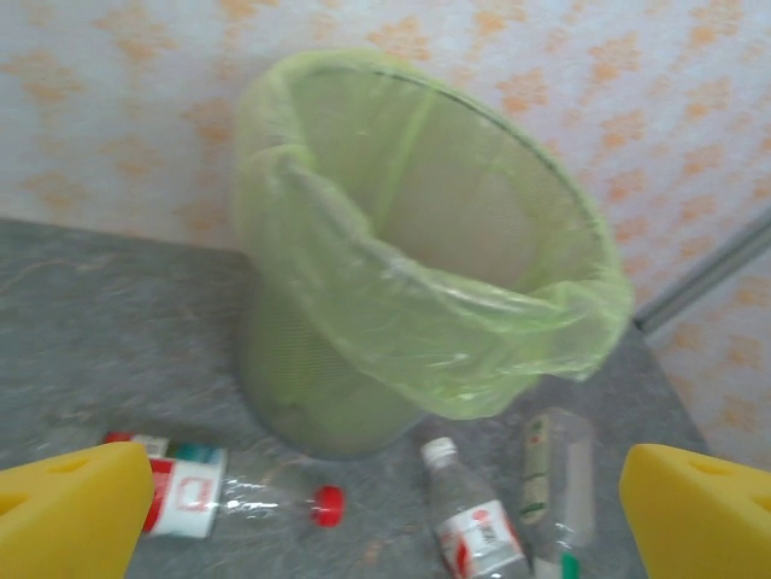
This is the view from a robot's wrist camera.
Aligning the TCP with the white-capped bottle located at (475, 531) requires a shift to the right.
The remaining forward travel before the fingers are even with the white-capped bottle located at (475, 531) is 20.6 centimeters.
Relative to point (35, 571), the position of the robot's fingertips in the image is higher.
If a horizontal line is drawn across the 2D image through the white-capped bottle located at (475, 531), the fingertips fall above it.
